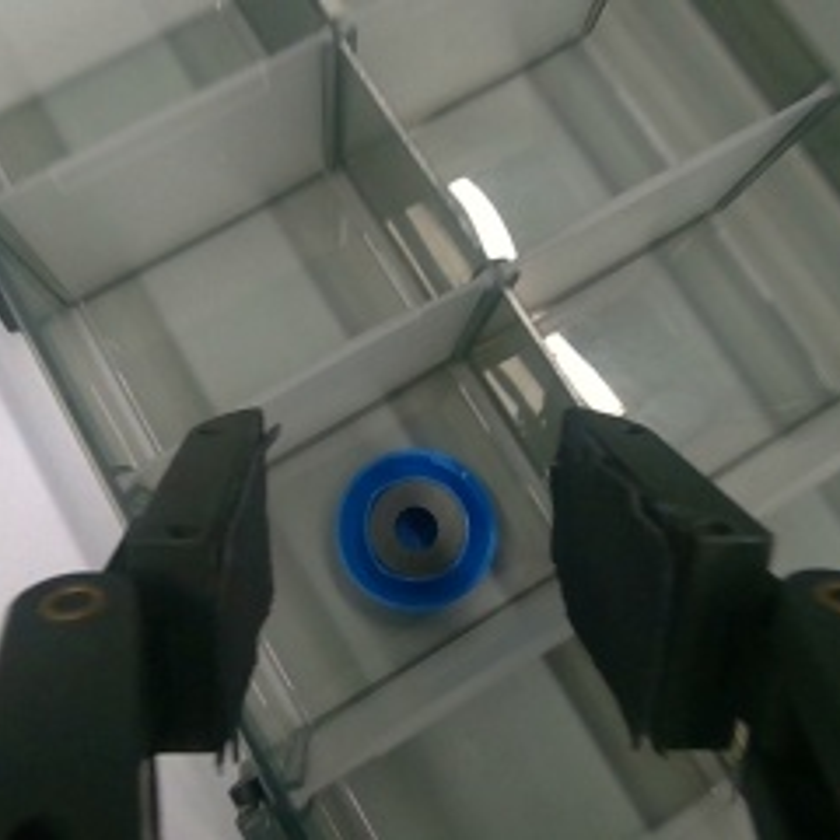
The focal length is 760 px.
Question: What's the grasp width for the blue disc? Use centimetres. A rough figure will do. Just the number.
Answer: 3

Question: How far from the camera would you say the blue disc is? Use centimetres. A rough figure will do. Just the number.
Answer: 14

